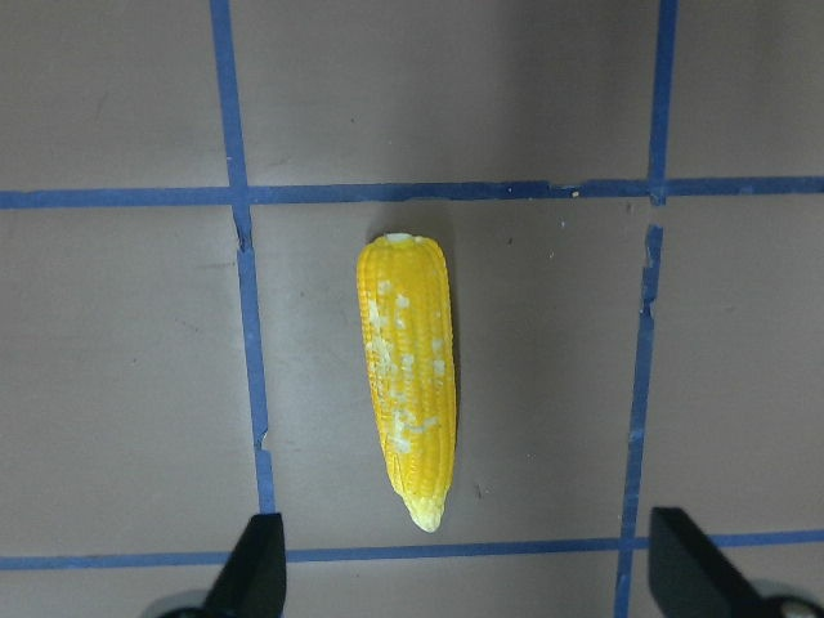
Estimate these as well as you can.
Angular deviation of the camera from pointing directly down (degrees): 16 degrees
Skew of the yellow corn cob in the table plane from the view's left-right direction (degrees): 85 degrees
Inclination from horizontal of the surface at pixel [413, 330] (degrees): 8 degrees
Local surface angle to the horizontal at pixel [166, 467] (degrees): 0 degrees
